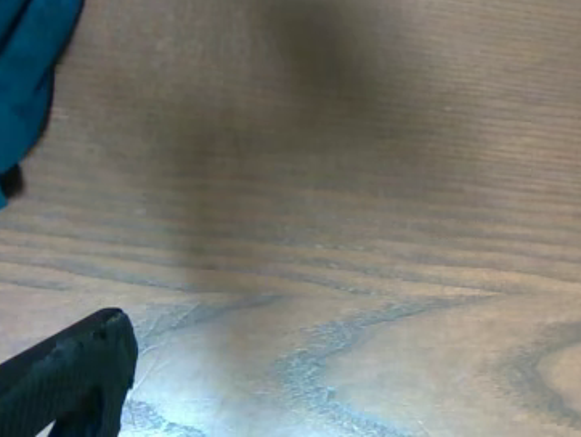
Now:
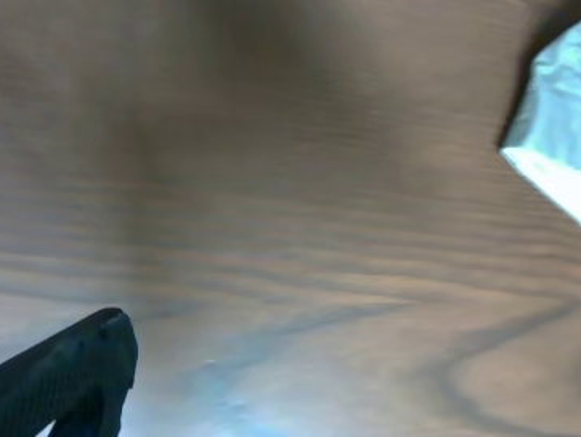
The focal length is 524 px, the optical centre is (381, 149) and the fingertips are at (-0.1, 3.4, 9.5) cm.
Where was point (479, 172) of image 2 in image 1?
[558, 164]
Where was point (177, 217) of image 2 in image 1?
[266, 211]
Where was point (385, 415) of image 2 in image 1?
[472, 407]
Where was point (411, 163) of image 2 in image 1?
[487, 156]
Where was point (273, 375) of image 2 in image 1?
[363, 364]
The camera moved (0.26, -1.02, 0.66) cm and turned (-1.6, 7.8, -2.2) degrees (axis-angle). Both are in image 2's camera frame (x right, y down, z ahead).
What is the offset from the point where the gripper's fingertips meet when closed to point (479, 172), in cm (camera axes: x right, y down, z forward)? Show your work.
In image 1: (558, 164)
Lens distortion: small
Without the rotation = (558, 164) rotated by (1.6, -7.8, 2.2) degrees = (481, 154)
Parallax in y = 154 − 172 = -18 px
Pixels from centre = 154 − 149 = 5 px
Depth = (focal length × move down − pixels from centre × move ahead) / parallax = (524 × (-1.02) − 5 × 0.66) / (-18) = (-534.48 − 3.3) / (-18) = -537.78 / (-18) = 29.9 cm
Right of the camera = (x − centre x) × depth / focal length = (479 − 381) × 29.9 / 524 = 5.6 cm
Down from the camera = (y − centre y) × depth / focal length = (172 − 149) × 29.9 / 524 = 1.3 cm
Offset = (right, down, depth) − fingertips = (5.6, 1.3, 29.9) − (-0.1, 3.4, 9.5) = (5.7, -2.1, 20.4) cm
Between the fingers? no
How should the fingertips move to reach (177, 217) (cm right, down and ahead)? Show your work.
In image 1: (266, 211)
Lens distortion: small
Without the rotation = (266, 211) rotated by (1.6, -7.8, 2.2) degrees = (187, 192)
Parallax in y = 192 − 217 = -25 px
Pixels from centre = 192 − 149 = 43 px
Depth = (focal length × move down − pixels from centre × move ahead) / parallax = (524 × (-1.02) − 43 × 0.66) / (-25) = (-534.48 − 28.38) / (-25) = -562.86 / (-25) = 22.5 cm
Right of the camera = (x − centre x) × depth / focal length = (177 − 381) × 22.5 / 524 = -8.8 cm
Down from the camera = (y − centre y) × depth / focal length = (217 − 149) × 22.5 / 524 = 2.9 cm
Offset = (right, down, depth) − fingertips = (-8.8, 2.9, 22.5) − (-0.1, 3.4, 9.5) = (-8.7, -0.5, 13.0) cm
Between the fingers? no
